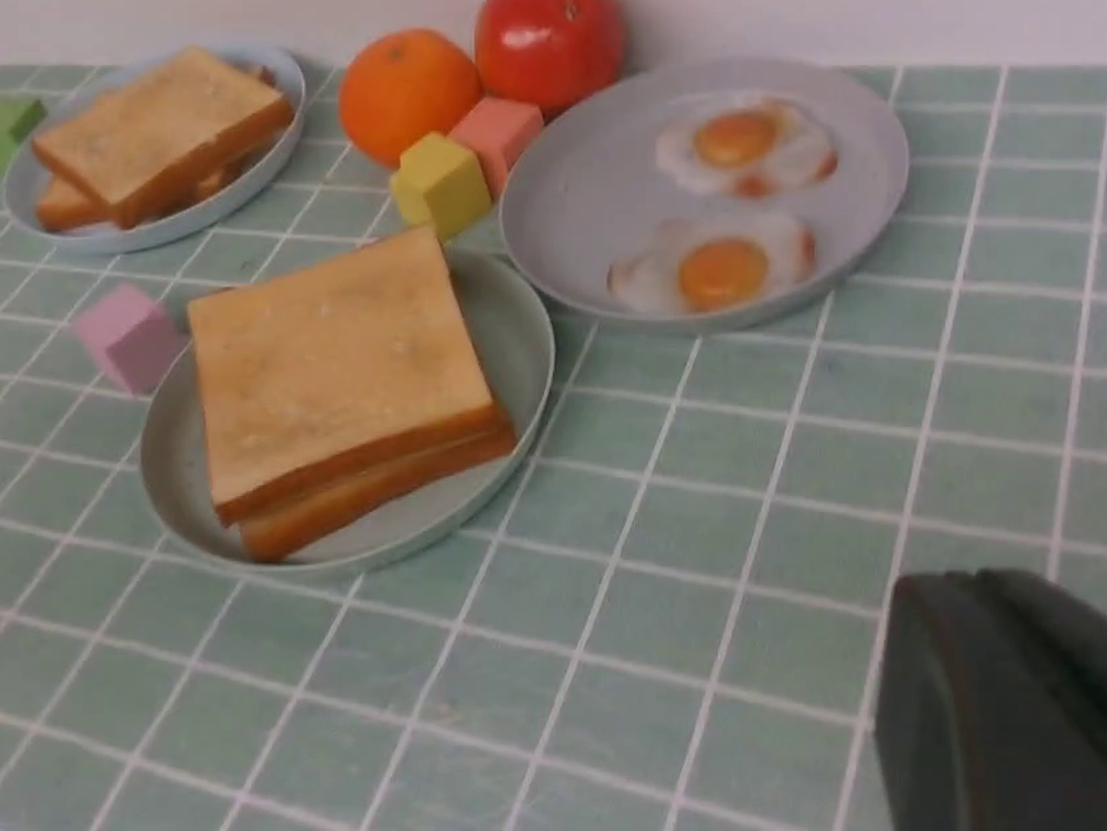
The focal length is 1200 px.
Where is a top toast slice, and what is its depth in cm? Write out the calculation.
Position in the image: (343, 383)
Edge pixels: (203, 414), (463, 319)
Size in the image = √((463 - 203)² + (414 - 319)²) = 277 px
Actual size ≈ 11.3 cm
Distance from the camera = focal length × actual size / size in the image = 1200 × 11.3 / 277 = 49.0 cm
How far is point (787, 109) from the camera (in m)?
0.60
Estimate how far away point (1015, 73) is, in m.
0.59
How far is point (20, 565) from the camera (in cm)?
53.1
